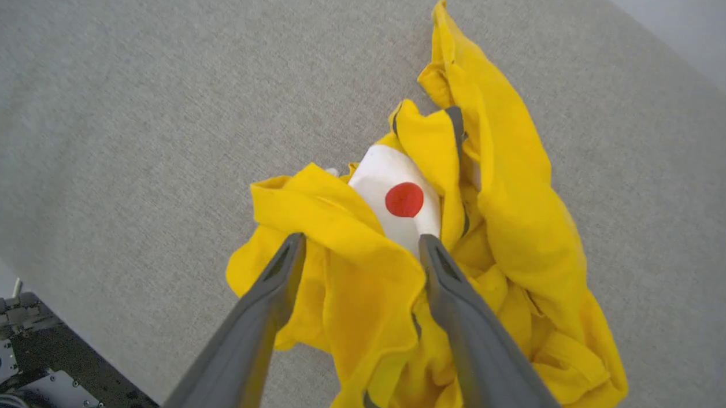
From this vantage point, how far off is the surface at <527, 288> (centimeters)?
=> 13.8cm
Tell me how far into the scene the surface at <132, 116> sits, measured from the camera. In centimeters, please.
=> 17.9cm
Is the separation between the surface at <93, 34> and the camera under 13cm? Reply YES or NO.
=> NO
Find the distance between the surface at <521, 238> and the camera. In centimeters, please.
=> 12.2cm
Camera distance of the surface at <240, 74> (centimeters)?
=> 18.4cm
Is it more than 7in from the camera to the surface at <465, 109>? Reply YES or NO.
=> NO
